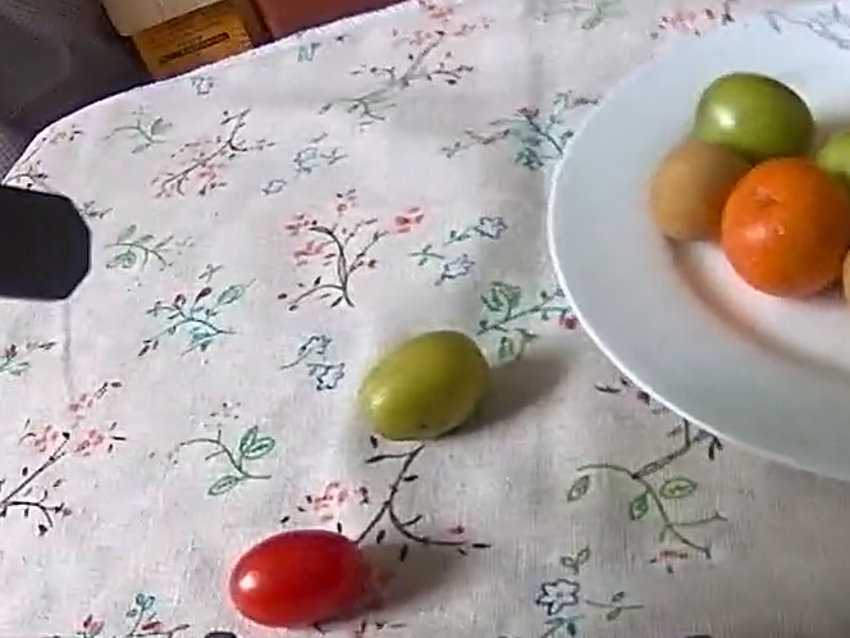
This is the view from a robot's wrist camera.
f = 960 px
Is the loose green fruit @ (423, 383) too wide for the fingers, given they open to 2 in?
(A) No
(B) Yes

A

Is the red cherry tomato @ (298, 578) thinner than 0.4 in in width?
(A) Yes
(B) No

B

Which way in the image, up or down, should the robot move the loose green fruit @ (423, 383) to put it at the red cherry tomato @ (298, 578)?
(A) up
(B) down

B

